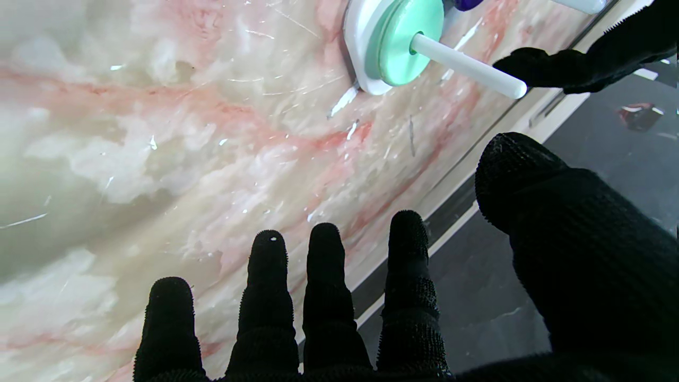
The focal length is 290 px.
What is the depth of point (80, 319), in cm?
18.1
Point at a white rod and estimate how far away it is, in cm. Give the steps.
Pixel: (505, 84)
Edge pixels: (412, 41), (525, 93)
Size in the image = sqrt((525 - 412)^2 + (93 - 41)^2) = 124 px
Actual size: about 7.8 cm
Depth = focal length * actual size / size in the image = 290 * 7.8 / 124 = 18.2 cm
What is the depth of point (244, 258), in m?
0.268
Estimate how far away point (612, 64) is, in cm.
16.9
